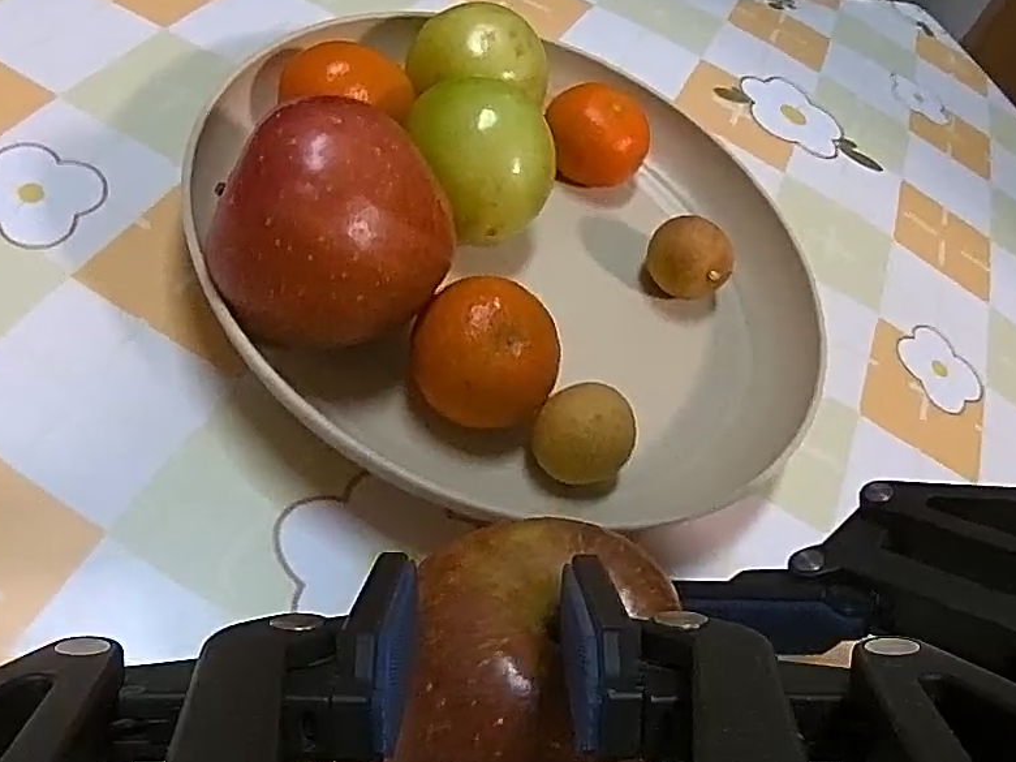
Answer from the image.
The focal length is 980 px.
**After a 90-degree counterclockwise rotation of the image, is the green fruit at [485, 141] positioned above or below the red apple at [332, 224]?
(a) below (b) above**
b

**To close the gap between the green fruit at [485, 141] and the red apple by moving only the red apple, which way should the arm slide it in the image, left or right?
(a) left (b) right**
b

